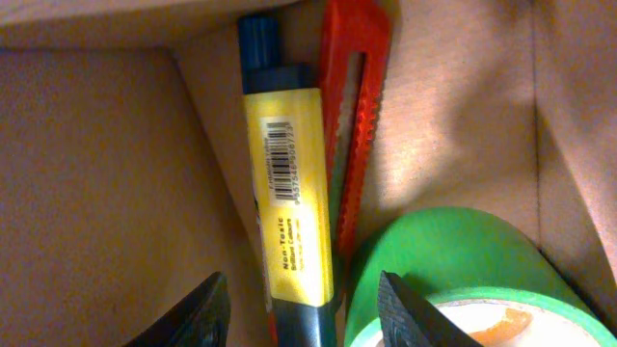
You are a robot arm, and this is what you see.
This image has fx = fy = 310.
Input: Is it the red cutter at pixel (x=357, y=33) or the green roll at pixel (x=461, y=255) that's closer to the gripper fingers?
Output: The green roll.
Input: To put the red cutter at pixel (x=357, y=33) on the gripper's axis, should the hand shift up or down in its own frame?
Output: Up.
